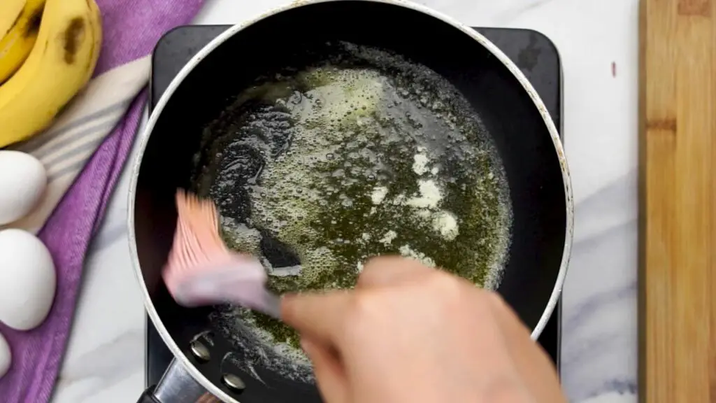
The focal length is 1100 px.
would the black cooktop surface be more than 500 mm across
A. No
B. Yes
A
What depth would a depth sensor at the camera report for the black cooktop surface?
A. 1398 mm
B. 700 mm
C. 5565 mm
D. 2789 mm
B
